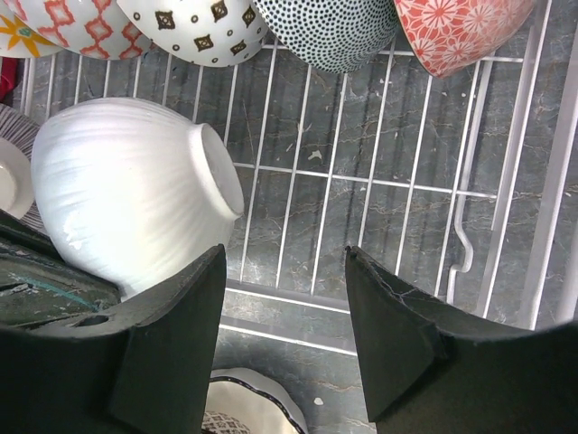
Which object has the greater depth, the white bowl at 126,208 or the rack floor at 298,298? The rack floor
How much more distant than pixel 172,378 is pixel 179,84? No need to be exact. ~23cm
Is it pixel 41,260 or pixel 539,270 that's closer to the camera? Pixel 41,260
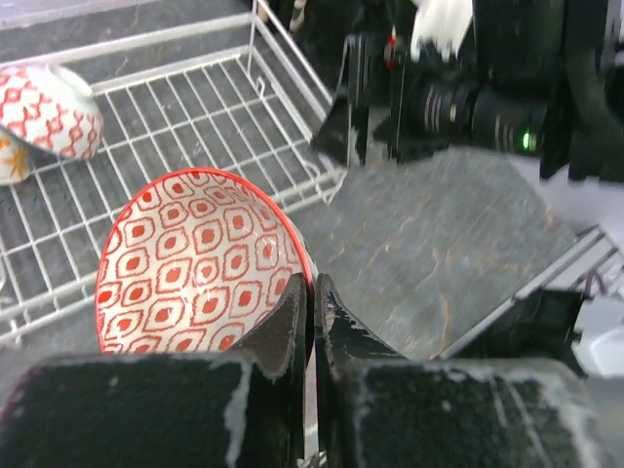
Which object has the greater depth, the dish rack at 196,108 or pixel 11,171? The dish rack at 196,108
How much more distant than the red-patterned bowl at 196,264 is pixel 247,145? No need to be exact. ~36cm
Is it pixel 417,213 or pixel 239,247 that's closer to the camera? Pixel 239,247
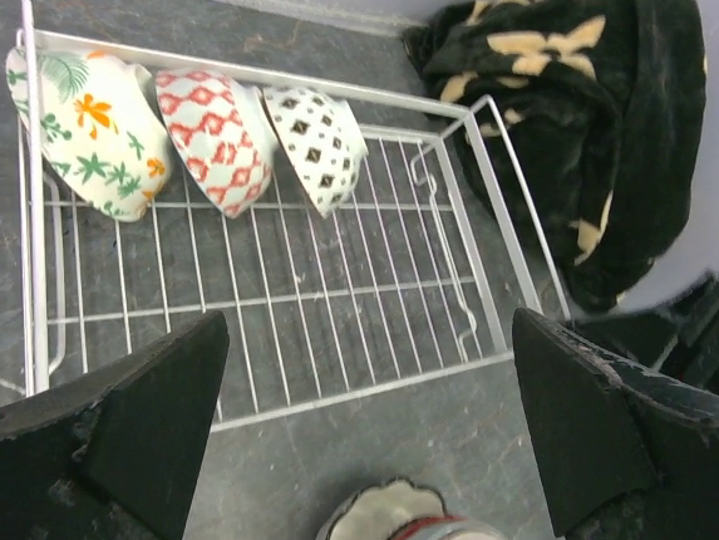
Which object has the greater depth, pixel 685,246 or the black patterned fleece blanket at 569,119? Pixel 685,246
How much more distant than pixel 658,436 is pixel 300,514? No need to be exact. ~32cm
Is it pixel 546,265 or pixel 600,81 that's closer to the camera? Pixel 600,81
